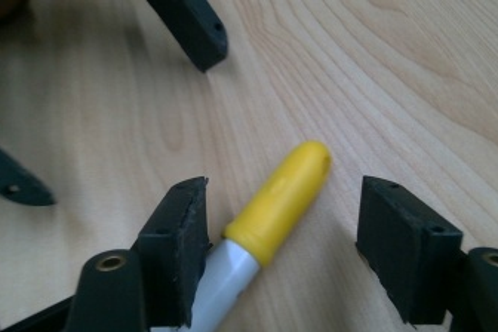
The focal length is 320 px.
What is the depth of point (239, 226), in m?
0.093
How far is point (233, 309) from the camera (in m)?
0.097
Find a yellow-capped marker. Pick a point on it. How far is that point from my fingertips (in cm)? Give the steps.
Where the fingertips would meet: at (281, 202), depth ≈ 11.2 cm
Yellow-capped marker: at (260, 228), depth ≈ 9.3 cm
Forward = object depth − fingertip depth = 9.3 − 11.2 = -1.9 cm
Right of the fingertips ≈ -0.8 cm
Down from the fingertips ≈ 0.6 cm
Distance = √(forward² + right² + down²) = √((-1.9)² + (-0.8)² + 0.6²) = 2.1 cm
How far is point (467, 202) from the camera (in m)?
0.116
